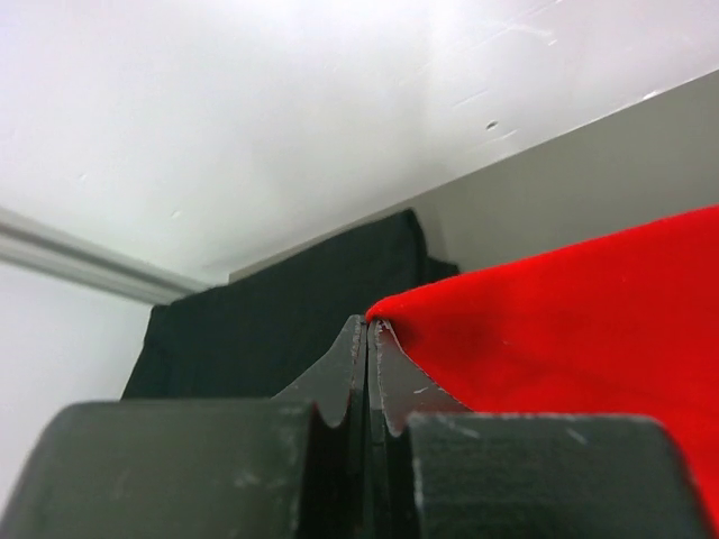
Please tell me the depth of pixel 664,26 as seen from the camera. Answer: roughly 230mm
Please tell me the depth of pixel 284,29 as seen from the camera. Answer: roughly 219mm
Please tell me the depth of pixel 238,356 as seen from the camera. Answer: roughly 301mm
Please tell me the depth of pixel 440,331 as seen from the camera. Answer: roughly 220mm
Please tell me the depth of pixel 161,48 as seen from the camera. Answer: roughly 224mm
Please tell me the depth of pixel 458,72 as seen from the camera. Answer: roughly 249mm
